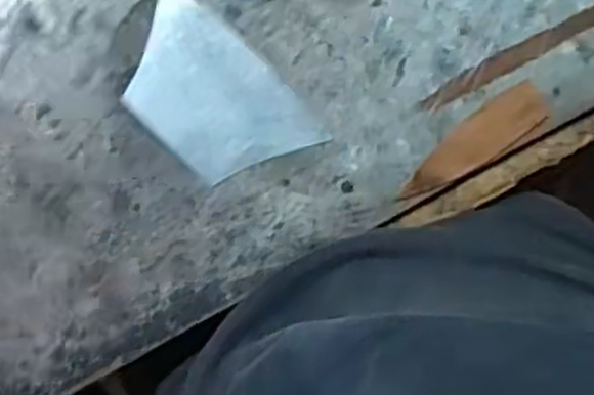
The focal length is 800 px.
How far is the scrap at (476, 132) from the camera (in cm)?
47.1
